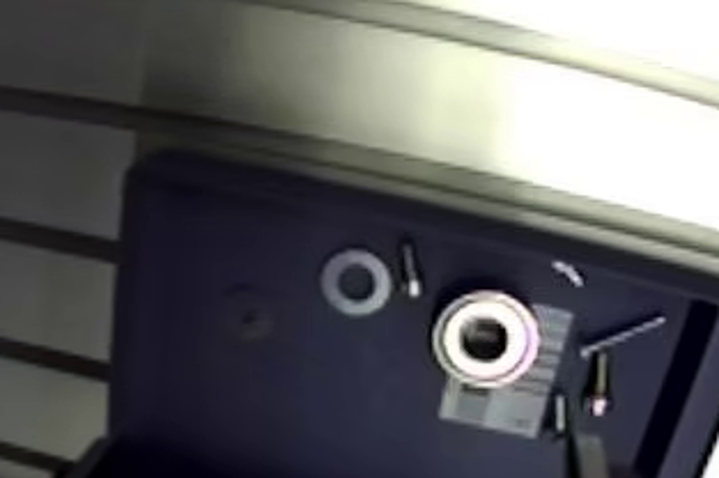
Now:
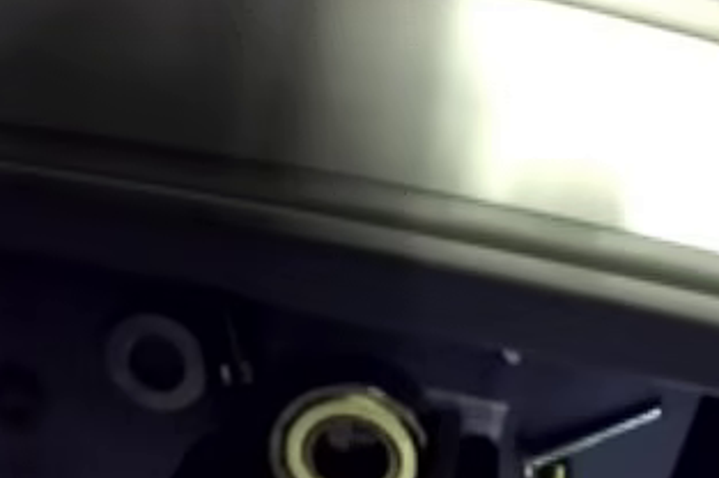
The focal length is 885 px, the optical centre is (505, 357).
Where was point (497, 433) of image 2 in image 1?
[566, 332]
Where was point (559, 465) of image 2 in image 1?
[603, 352]
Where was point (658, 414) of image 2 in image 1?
[663, 321]
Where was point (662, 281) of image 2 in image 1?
[665, 242]
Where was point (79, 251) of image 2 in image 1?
[333, 205]
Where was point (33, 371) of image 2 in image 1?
[265, 289]
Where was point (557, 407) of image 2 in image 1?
[602, 315]
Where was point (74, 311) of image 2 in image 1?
[303, 249]
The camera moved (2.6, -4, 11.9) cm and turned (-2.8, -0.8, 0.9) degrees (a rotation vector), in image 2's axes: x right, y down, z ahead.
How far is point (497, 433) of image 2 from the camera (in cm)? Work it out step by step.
Match in image 1: (566, 332)
Lens distortion: small
Corrected for the turn = (566, 332) rotated by (2.8, 0.8, -0.9) degrees = (578, 288)
Shift in y = 288 - 433 = -145 px
Pixels from centre = 288 - 357 = -69 px
Depth = (focal length * move down - pixels from centre * move ahead) / shift = (885 * (-4) - (-69) * 11.9) / (-145) = (-3540 - (-821.1)) / (-145) = -2718.9 / (-145) = 18.8 cm
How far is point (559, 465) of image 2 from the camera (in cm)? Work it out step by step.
Match in image 1: (603, 352)
Lens distortion: small
Corrected for the turn = (603, 352) rotated by (2.8, 0.8, -0.9) degrees = (615, 307)
Shift in y = 307 - 465 = -158 px
Pixels from centre = 307 - 357 = -50 px
Depth = (focal length * move down - pixels from centre * move ahead) / shift = (885 * (-4) - (-50) * 11.9) / (-158) = (-3540 - (-595)) / (-158) = -2945 / (-158) = 18.6 cm
